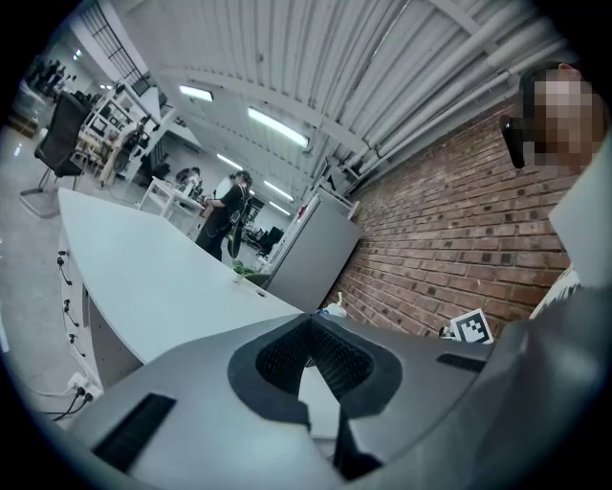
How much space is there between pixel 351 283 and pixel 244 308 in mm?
902

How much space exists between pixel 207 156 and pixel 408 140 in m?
5.93

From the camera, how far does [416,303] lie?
54.3 cm

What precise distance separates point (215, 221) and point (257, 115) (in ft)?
6.33

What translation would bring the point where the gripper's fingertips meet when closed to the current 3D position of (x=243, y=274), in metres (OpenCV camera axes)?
(-0.294, 0.085, 0.495)

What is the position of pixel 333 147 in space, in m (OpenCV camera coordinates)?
(0.487, -1.814, 2.432)

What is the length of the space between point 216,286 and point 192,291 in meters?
0.12

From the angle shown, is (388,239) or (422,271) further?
(388,239)

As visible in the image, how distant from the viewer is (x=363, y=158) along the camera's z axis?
1.99 metres

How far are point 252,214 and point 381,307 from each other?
4768 millimetres

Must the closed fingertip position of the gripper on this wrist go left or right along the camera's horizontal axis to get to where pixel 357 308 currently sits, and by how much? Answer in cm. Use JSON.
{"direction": "right", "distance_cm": 32.5}

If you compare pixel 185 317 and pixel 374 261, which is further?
pixel 374 261

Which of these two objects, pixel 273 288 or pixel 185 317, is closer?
pixel 185 317

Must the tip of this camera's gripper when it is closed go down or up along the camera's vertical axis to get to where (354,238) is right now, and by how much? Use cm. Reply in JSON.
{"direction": "up", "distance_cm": 9.4}

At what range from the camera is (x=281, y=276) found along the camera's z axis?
1161mm

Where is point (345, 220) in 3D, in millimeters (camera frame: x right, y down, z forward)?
(349, -207, 1289)

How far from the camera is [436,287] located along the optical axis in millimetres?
494

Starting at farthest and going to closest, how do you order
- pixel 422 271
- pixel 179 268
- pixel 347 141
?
pixel 347 141 > pixel 422 271 > pixel 179 268

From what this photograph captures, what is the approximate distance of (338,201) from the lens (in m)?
1.90

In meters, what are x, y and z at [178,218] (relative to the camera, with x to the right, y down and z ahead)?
(-2.391, -0.454, 2.128)

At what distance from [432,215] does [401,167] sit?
109.5 cm

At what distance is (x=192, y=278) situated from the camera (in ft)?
1.31

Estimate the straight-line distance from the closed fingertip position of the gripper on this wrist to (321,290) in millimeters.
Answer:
1186

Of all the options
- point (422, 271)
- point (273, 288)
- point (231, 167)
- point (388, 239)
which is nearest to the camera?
point (422, 271)

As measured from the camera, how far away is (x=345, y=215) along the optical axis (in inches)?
77.96

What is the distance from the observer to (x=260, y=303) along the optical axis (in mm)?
552

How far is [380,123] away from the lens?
4.881ft
